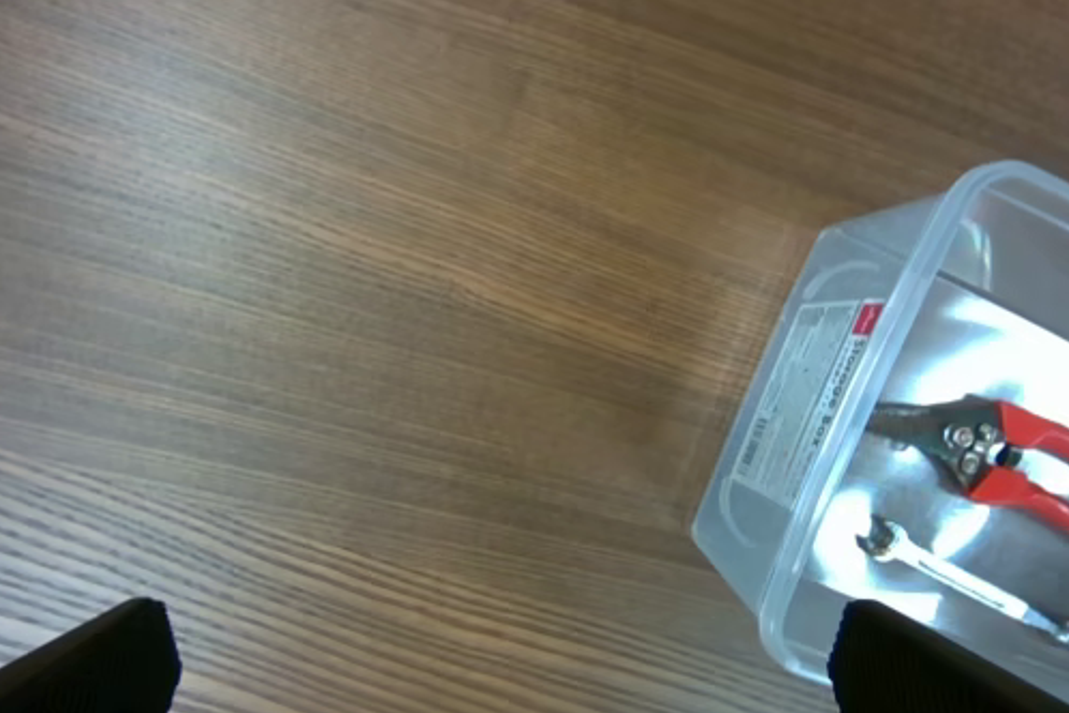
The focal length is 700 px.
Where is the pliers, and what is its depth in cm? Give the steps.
Pixel: (973, 430)
Edge pixels: (994, 502), (1032, 415)
Size in the image = sqrt((1032 - 994)^2 + (502 - 415)^2) = 95 px
Physical size: about 4.5 cm
Depth = focal length * physical size / size in the image = 700 * 4.5 / 95 = 33.2 cm
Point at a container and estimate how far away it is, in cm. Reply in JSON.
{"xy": [997, 290], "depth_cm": 33.5}
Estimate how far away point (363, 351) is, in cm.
30.1
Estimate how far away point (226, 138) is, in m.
0.283
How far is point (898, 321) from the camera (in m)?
0.234
